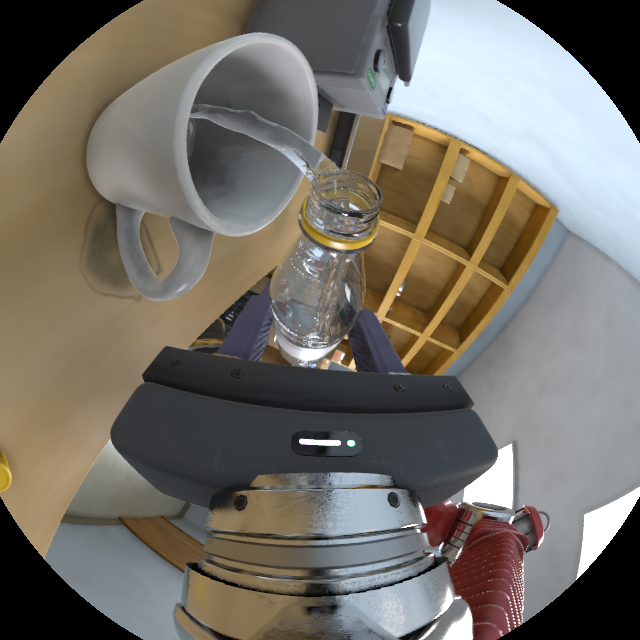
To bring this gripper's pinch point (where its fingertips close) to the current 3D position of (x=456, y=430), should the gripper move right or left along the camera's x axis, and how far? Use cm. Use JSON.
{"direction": "right", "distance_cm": 5.4}

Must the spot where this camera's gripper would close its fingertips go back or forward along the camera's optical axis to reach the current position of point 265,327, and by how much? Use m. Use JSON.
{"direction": "back", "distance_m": 0.072}

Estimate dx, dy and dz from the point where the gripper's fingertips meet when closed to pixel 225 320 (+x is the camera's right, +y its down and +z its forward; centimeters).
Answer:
(-58.8, 2.6, 109.7)

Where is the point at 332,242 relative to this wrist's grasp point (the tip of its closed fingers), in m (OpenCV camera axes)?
(0.012, -0.003, -0.137)

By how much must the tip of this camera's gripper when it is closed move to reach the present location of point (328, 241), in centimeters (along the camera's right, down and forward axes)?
(1.1, -0.3, -13.6)

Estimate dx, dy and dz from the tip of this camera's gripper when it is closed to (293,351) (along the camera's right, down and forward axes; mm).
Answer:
(-12, 48, -38)

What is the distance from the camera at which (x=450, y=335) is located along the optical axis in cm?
198.2

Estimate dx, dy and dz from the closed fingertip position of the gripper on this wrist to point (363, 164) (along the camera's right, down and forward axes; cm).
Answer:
(10.7, -33.0, 20.0)

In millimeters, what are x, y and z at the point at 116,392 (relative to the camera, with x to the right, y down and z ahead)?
(-166, 59, 118)

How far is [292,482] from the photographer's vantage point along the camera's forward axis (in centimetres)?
3.8

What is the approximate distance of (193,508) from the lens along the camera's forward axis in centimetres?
186.8

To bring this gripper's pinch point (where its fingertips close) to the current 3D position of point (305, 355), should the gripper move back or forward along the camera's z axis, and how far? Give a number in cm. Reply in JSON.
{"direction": "back", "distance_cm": 3.6}

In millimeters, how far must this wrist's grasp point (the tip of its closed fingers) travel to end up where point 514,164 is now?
1564

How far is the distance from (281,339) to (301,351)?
1.7 centimetres

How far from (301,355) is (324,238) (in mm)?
118

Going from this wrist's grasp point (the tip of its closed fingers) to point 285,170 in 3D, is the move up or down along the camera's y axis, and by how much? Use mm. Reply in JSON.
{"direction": "up", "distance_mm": 52}

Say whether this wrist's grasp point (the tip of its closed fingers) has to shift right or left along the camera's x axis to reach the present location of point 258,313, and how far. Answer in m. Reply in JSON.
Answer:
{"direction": "left", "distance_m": 0.030}

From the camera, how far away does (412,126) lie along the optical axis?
3.296ft

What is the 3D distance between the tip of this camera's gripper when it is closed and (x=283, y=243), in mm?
169
